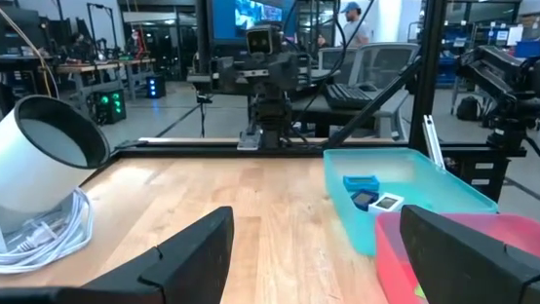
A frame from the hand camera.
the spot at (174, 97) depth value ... 550.1cm
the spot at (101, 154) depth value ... 42.4cm
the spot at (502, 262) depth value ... 6.2cm
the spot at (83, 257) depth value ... 40.6cm
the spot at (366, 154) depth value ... 61.3cm
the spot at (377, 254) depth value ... 36.0cm
